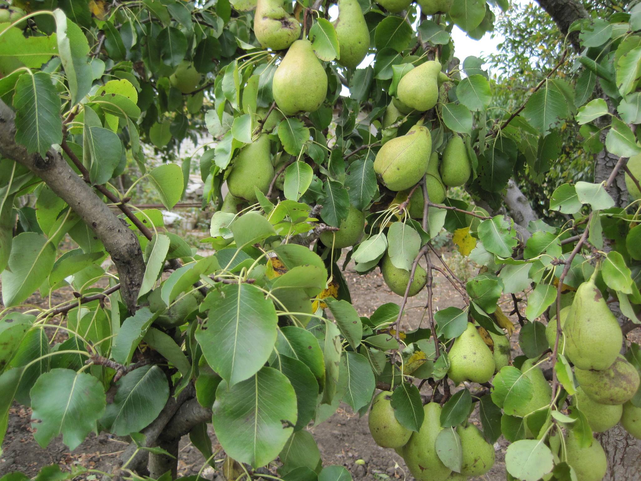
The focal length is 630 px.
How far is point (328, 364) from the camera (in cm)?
52.2
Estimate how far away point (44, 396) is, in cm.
51.5
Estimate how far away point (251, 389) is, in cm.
50.0
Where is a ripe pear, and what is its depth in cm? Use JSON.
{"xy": [591, 329], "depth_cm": 58.3}
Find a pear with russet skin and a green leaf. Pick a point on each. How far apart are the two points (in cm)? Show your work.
Pear with russet skin: at (299, 80), depth: about 72.5 cm
Green leaf: at (237, 331), depth: about 47.6 cm
Difference in the image plane: about 25.7 cm
Depth difference = 72.5 - 47.6 = 24.9 cm
Straight-line distance = sqrt(difference in the image plane^2 + depth difference^2) = sqrt(25.7^2 + 24.9^2) = 35.8 cm
